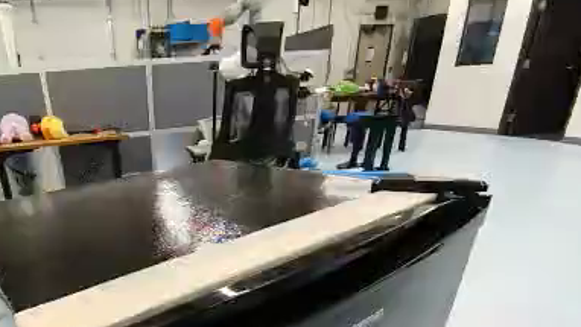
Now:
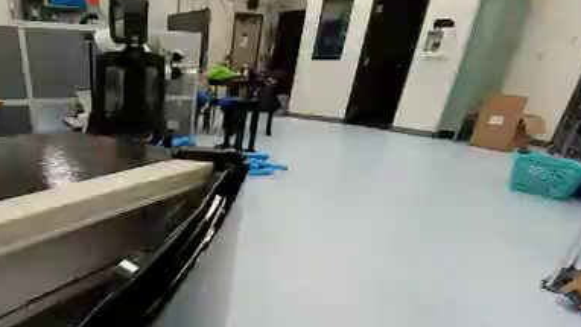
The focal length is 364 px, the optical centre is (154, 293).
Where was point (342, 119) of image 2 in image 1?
[497, 130]
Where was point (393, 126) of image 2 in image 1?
[566, 137]
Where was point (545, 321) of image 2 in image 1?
out of view
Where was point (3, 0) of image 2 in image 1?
[129, 43]
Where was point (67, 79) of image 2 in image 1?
[189, 109]
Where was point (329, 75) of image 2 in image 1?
[478, 82]
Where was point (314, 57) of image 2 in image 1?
[457, 63]
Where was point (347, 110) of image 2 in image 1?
[502, 119]
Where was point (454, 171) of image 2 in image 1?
out of view
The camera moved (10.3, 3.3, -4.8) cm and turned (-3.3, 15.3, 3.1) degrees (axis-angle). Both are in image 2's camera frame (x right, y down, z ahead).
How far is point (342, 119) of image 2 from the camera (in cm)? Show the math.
Match in image 1: (497, 130)
Lens distortion: too large to triangulate
Depth by eye ~ 653.4 cm
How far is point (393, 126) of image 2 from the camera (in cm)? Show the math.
Match in image 1: (566, 137)
Lens distortion: too large to triangulate
Depth by eye ~ 592.7 cm
